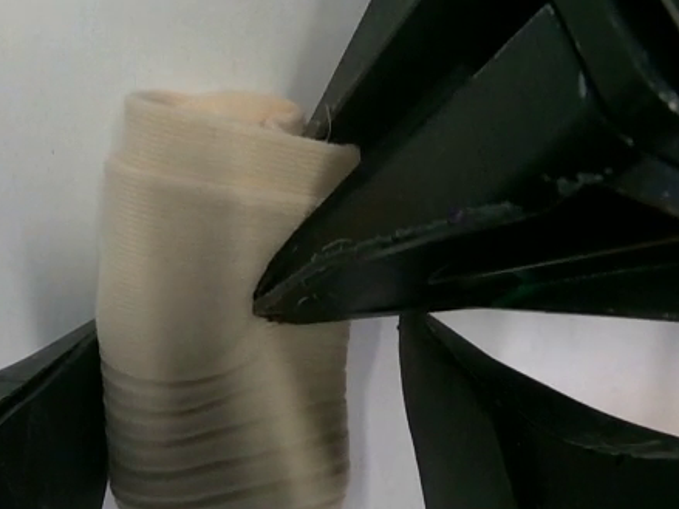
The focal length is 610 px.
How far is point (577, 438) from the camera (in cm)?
7.1
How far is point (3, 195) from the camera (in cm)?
13.5
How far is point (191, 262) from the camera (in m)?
0.113
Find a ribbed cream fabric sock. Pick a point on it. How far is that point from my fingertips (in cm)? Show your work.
Where the fingertips would meet: pixel (263, 320), depth ≈ 14.9 cm
Ribbed cream fabric sock: pixel (226, 403), depth ≈ 11.9 cm
Ahead = object depth - fingertip depth = 11.9 - 14.9 = -3.0 cm
Right of the fingertips ≈ -0.6 cm
Down from the fingertips ≈ 1.3 cm
Total distance = √(ahead² + right² + down²) = √((-3.0)² + (-0.6)² + 1.3²) = 3.3 cm
